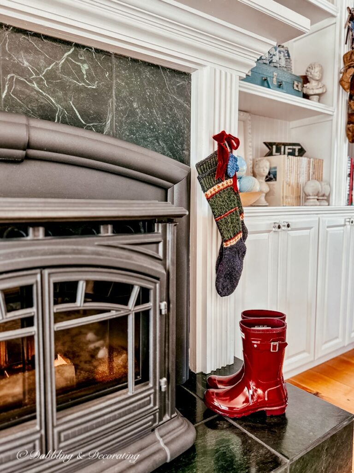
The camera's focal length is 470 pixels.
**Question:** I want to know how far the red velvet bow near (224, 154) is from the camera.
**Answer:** 1481 millimetres

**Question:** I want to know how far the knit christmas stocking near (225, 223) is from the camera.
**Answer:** 1506 millimetres

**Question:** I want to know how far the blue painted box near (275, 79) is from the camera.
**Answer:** 2040 millimetres

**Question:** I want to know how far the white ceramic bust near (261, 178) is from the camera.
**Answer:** 2160 millimetres

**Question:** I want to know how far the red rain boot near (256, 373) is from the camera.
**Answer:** 1344 millimetres

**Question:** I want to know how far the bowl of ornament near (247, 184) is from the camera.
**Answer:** 1770 millimetres

